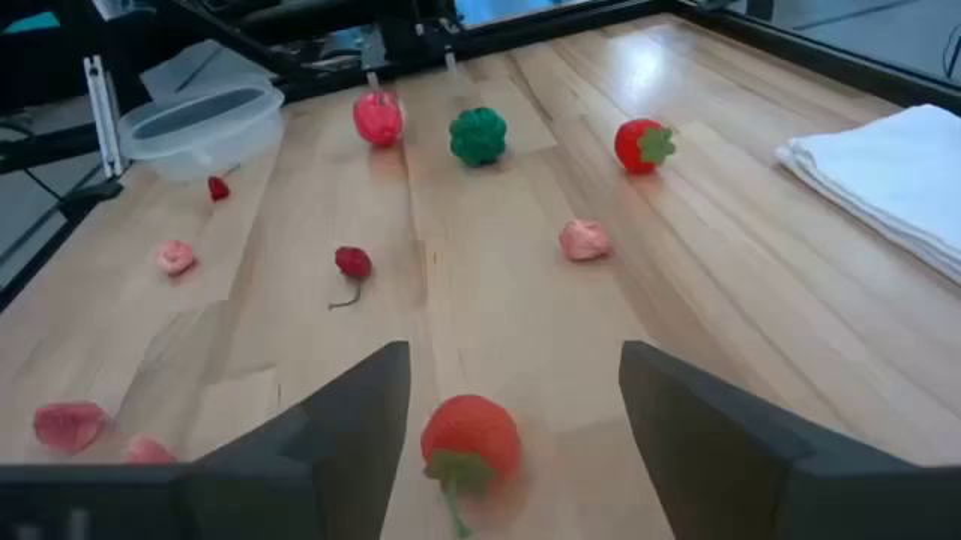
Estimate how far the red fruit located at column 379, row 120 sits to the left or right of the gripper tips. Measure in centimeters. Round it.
10 centimeters left.

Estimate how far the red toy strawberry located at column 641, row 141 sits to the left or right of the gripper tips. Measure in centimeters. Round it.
11 centimeters right.

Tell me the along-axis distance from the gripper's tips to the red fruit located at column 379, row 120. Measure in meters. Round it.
0.39 meters.

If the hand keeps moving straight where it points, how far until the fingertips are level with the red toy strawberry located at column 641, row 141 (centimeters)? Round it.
26 centimeters.

